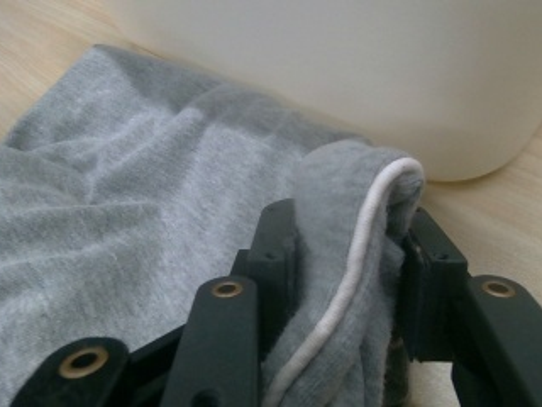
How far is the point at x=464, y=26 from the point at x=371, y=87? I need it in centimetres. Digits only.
4

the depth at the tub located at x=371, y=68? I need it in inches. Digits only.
4

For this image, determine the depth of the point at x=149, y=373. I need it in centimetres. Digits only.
6

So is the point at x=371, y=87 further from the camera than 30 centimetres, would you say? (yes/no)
no

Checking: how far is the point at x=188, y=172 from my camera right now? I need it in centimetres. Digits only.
15

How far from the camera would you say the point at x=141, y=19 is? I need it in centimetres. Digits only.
21

